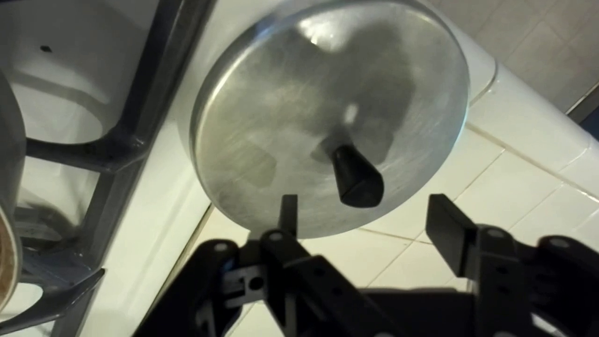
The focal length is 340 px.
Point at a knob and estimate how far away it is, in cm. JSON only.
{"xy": [357, 179], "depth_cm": 16.5}
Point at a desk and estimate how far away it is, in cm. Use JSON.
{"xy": [533, 186], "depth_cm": 32.1}
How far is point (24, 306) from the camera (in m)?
0.250
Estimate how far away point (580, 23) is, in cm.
138.8
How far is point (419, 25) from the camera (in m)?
0.153
